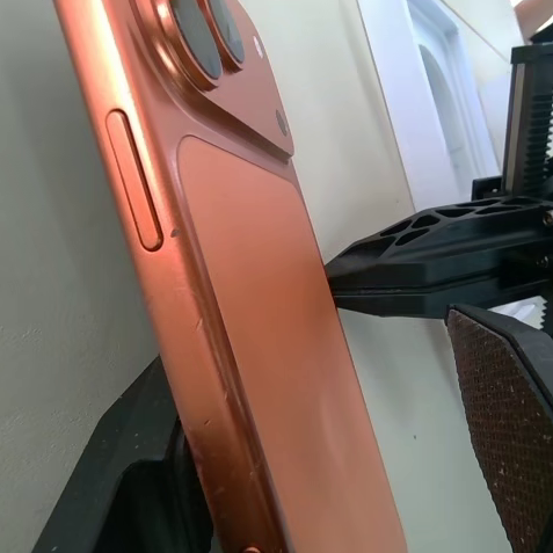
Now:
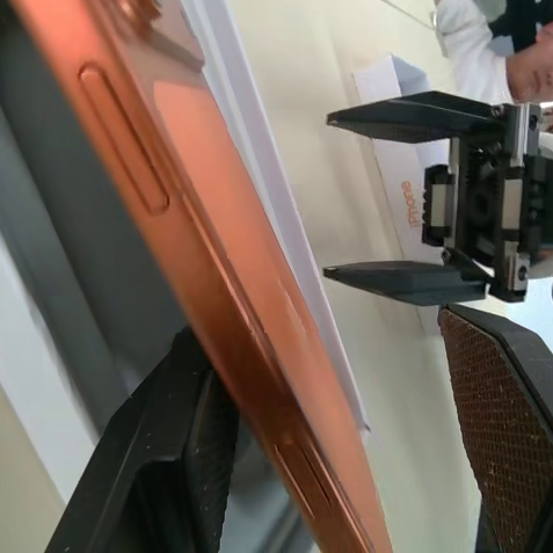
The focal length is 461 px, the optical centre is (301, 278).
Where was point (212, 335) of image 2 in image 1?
moved
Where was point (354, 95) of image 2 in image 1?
[479, 110]
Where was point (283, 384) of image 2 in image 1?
moved
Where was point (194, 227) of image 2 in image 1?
moved
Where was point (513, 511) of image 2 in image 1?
on the gripper
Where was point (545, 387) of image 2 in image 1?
on the gripper
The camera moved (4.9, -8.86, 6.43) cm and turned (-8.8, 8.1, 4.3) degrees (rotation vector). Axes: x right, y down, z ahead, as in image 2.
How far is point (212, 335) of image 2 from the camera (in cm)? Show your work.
Match in image 1: it moved, so can't triangulate
Depth by eye ≈ 6.3 cm
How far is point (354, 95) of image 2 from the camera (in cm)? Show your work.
Match in image 1: (479, 110)
Lens distortion: small
Corrected for the turn = (479, 110) rotated by (8.8, -8.1, -4.3) degrees = (401, 23)
Shift in y = 23 - 95 = -72 px
Pixels from centre = 23 - 278 = -255 px
Depth = (focal length * move down - pixels from centre * move ahead) / shift = (461 * (-8.86) - (-255) * 6.43) / (-72) = (-4084.46 - (-1639.65)) / (-72) = -2444.81 / (-72) = 34.0 cm
